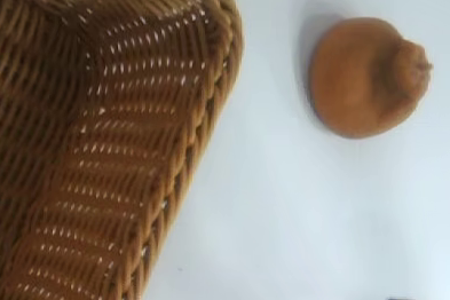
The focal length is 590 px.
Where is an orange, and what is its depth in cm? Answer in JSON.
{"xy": [368, 76], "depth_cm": 40.0}
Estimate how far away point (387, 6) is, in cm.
45.8
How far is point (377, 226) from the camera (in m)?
0.508
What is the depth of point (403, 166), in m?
0.514
